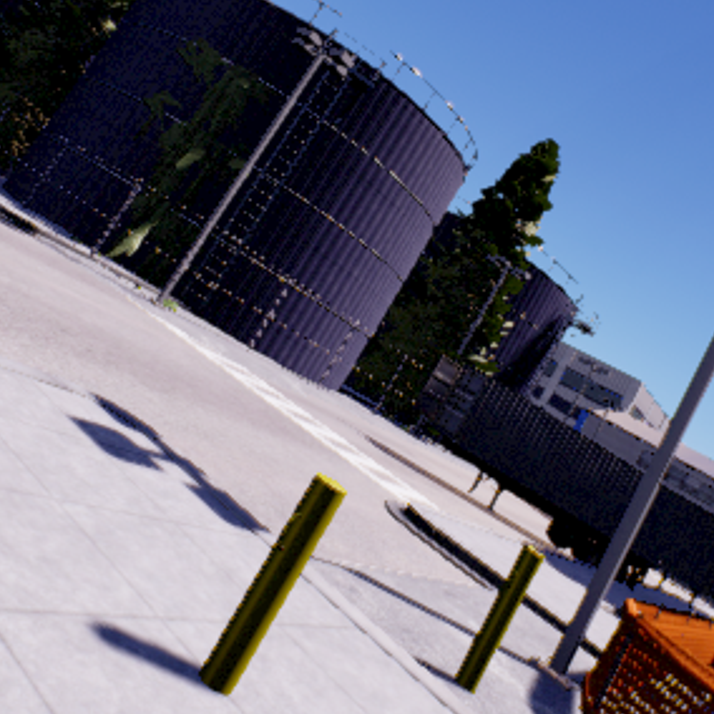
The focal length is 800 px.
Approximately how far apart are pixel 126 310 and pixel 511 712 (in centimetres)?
1538

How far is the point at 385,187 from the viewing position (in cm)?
3355

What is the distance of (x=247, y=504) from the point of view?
33.0 feet

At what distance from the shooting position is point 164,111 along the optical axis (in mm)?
31026

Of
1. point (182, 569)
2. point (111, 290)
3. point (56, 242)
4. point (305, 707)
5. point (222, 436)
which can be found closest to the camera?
point (305, 707)

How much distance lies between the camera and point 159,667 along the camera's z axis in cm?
461

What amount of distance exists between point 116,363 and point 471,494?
2000cm

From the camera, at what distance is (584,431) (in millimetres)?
76322

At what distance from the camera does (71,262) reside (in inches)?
945

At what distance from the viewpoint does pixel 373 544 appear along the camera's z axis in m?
12.2

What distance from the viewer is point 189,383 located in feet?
52.3

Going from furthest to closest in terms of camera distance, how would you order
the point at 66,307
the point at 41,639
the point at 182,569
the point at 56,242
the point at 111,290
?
the point at 56,242, the point at 111,290, the point at 66,307, the point at 182,569, the point at 41,639

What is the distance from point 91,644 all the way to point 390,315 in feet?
133

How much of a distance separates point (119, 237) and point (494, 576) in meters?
21.5

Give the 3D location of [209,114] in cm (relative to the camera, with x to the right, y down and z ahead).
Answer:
(-587, -973, 3064)

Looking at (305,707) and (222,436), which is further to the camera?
(222,436)

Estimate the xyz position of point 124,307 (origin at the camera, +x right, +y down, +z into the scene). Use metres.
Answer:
(-6.05, -1.47, 21.18)

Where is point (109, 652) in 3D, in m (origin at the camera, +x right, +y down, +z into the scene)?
(-1.23, 1.39, 4.43)

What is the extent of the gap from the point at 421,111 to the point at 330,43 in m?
5.74

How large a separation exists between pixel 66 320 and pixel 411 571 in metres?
7.19

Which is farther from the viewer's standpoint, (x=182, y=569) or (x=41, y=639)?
(x=182, y=569)

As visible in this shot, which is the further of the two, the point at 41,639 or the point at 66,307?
the point at 66,307

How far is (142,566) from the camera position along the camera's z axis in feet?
18.6
